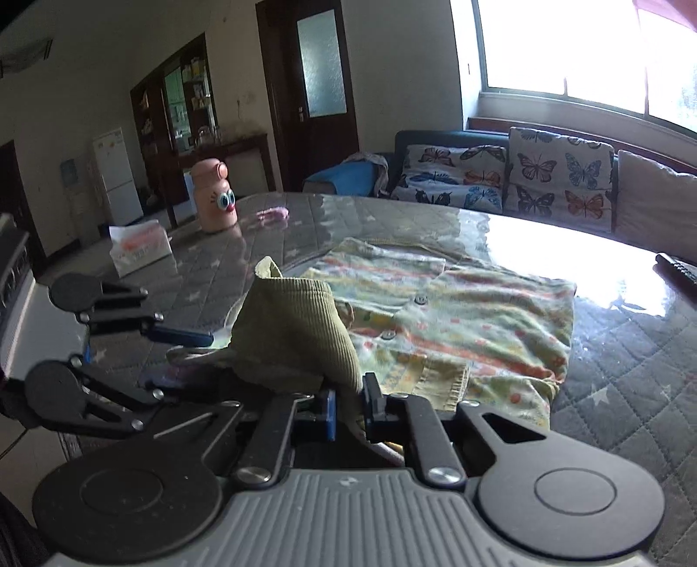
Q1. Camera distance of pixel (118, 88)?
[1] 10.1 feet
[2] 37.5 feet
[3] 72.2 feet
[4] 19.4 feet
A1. 1

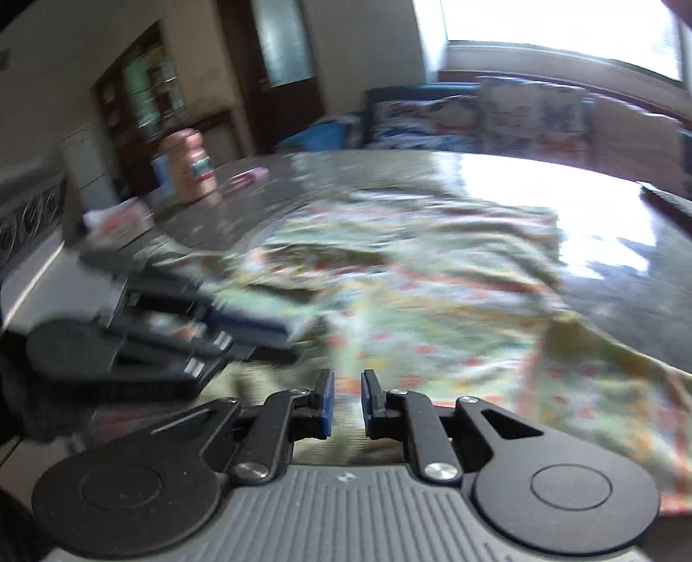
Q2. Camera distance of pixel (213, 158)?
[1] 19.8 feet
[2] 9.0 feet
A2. 2

